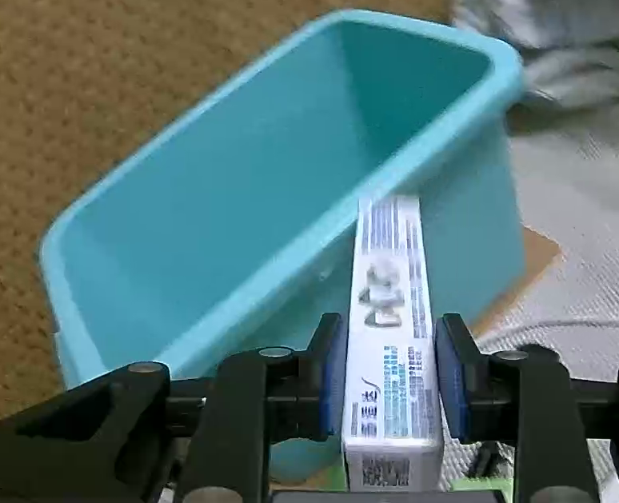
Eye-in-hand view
From where the picture was taken, point (39, 231) is about 16in away.
Seen from the camera, point (91, 134) lies at a depth of 16in.
Comparing point (139, 183) and point (301, 189), the smaller distance from the camera belongs to point (139, 183).
From the viewpoint of this photo, point (573, 267) is 14in away.
Point (111, 218) sits 14in from the camera.
The distance from the camera to point (501, 185) is 12in.
